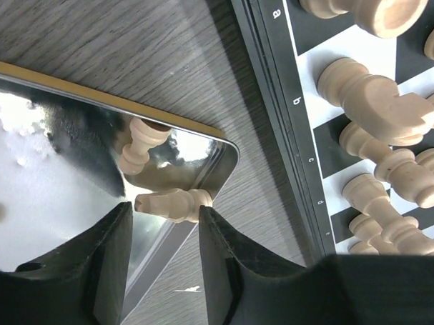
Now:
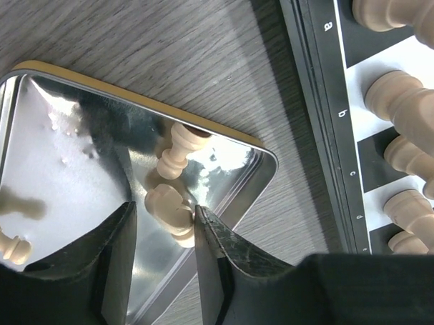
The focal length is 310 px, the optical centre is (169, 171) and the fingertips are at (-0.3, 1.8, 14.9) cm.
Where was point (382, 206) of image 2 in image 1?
[340, 191]
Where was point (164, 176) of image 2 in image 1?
[125, 172]
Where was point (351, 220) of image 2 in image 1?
[313, 206]
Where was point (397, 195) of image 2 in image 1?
[353, 179]
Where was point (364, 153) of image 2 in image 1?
[320, 139]
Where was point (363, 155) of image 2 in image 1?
[320, 141]
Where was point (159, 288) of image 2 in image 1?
[129, 283]
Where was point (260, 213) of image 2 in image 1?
[227, 203]
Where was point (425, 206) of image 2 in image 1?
[379, 189]
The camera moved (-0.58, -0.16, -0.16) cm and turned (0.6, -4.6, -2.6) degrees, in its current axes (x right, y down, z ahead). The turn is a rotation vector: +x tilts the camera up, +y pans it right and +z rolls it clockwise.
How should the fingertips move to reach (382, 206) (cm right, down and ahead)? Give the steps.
Match in image 1: (340, 191)
Lens distortion: small
Corrected for the turn = (340, 191) rotated by (-0.6, 4.6, 2.6) degrees = (373, 204)
Shift in x = 373 - 382 = -9 px, too small to triangulate
Depth ≈ 15.5 cm
Right of the camera ≈ 10.8 cm
Down from the camera ≈ 1.8 cm
From the fingertips = (right, down, depth) - fingertips = (10.8, 1.8, 15.5) - (-0.3, 1.8, 14.9) = (11.1, 0.0, 0.6) cm
Would the fingertips close on that exact spot? no
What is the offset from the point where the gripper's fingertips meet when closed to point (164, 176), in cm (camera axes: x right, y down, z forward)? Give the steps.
Match in image 1: (125, 172)
Lens distortion: small
Corrected for the turn = (125, 172) rotated by (-0.6, 4.6, 2.6) degrees = (150, 174)
Shift in x = 150 - 164 = -14 px
Pixels from centre = 150 - 169 = -19 px
Depth = (focal length × move right - pixels from centre × move ahead) / shift = (310 × (-0.58) - (-19) × (-0.16)) / (-14) = (-179.8 - 3.04) / (-14) = -182.84 / (-14) = 13.1 cm
Right of the camera = (x - centre x) × depth / focal length = (164 - 169) × 13.1 / 310 = -0.2 cm
Down from the camera = (y - centre y) × depth / focal length = (176 - 171) × 13.1 / 310 = 0.2 cm
From the fingertips = (right, down, depth) - fingertips = (-0.2, 0.2, 13.1) - (-0.3, 1.8, 14.9) = (0.1, -1.6, -1.8) cm
Would the fingertips close on that exact spot? no
